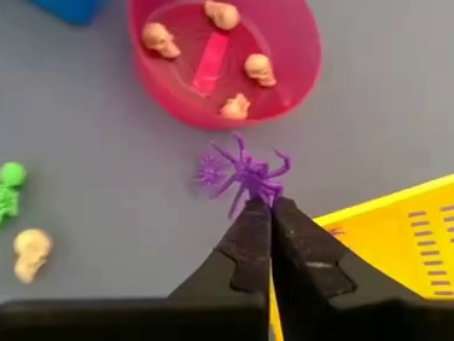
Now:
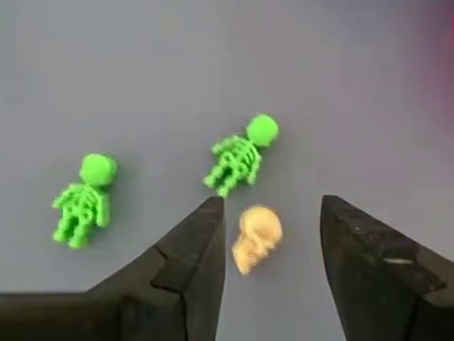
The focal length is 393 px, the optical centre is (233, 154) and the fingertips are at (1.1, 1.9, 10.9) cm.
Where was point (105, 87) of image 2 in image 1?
out of view
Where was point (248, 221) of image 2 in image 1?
[19, 244]
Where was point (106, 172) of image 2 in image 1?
out of view
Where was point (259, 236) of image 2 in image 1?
[31, 251]
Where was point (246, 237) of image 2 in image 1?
[22, 256]
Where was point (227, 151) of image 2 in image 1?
out of view
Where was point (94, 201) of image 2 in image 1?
out of view
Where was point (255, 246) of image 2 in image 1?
[30, 259]
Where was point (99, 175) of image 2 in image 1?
out of view
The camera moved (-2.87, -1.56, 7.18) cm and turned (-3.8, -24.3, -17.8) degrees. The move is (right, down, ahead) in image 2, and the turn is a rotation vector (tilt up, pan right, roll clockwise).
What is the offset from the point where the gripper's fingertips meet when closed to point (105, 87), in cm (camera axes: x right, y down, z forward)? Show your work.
Match in image 1: out of view, so can't triangulate
Depth ≈ 15.5 cm
Right of the camera = (x - centre x) · depth / focal length = (105 - 233) · 15.5 / 393 = -5.0 cm
Down from the camera = (y - centre y) · depth / focal length = (87 - 154) · 15.5 / 393 = -2.6 cm
From the fingertips = (right, down, depth) - fingertips = (-5.0, -2.6, 15.5) - (1.1, 1.9, 10.9) = (-6.1, -4.5, 4.6) cm
Between the fingers? no
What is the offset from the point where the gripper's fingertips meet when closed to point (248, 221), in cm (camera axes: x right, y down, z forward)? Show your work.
Match in image 1: (19, 244)
Lens distortion: small
Without the rotation = (19, 244) rotated by (3.8, 24.3, 17.8) degrees = (192, 171)
Disparity in x = 192 - 248 = -56 px
Pixels from centre = 192 - 233 = -41 px
Depth = (focal length · move right - pixels from centre · move ahead) / disparity = (393 · (-2.87) - (-41) · 7.18) / (-56) = (-1127.91 - (-294.38)) / (-56) = -833.53 / (-56) = 14.9 cm
Right of the camera = (x - centre x) · depth / focal length = (248 - 233) · 14.9 / 393 = 0.6 cm
Down from the camera = (y - centre y) · depth / focal length = (221 - 154) · 14.9 / 393 = 2.5 cm
From the fingertips = (right, down, depth) - fingertips = (0.6, 2.5, 14.9) - (1.1, 1.9, 10.9) = (-0.5, 0.6, 4.0) cm
Between the fingers? no
